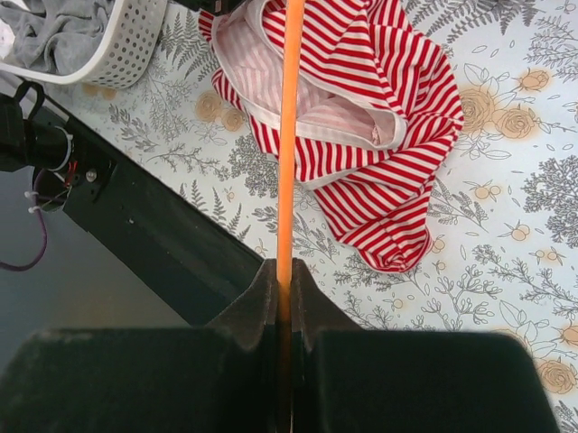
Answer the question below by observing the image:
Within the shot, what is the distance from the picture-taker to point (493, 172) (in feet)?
1.043

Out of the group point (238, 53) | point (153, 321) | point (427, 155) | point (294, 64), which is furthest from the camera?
point (153, 321)

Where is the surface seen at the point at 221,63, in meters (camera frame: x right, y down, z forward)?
(-0.067, -0.155, 0.349)

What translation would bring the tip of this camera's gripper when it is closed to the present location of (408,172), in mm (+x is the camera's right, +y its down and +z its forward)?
(102, -59, 150)

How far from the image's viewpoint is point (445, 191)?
13.09 inches

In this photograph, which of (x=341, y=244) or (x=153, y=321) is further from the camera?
(x=153, y=321)

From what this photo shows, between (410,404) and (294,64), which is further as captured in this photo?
(294,64)

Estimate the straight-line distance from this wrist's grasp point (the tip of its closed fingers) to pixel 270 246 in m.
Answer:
0.251

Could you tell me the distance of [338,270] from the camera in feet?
1.211

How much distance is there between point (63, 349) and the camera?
0.108ft

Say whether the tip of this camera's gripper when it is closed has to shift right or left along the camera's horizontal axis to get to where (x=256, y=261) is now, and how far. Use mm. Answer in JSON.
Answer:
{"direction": "left", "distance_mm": 37}

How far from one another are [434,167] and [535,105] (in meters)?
0.108

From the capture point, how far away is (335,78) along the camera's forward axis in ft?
1.030

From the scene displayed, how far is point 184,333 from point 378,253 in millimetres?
322

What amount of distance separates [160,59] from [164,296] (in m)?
0.311

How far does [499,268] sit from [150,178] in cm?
41.5

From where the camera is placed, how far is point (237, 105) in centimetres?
39.2

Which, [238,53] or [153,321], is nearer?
[238,53]

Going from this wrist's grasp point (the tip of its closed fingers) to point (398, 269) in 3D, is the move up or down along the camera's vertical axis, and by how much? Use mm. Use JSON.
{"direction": "down", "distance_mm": 26}

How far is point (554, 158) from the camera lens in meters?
0.301

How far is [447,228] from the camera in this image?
331 mm

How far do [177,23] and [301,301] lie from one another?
1.583 feet

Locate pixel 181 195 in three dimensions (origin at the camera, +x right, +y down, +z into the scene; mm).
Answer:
(-135, -32, 446)

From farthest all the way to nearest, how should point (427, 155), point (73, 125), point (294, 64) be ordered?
point (73, 125) > point (427, 155) > point (294, 64)

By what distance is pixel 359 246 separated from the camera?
34.9 centimetres

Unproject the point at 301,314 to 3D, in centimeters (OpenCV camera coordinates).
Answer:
(0.3, 2.3, 8.7)

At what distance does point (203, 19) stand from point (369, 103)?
0.215 m
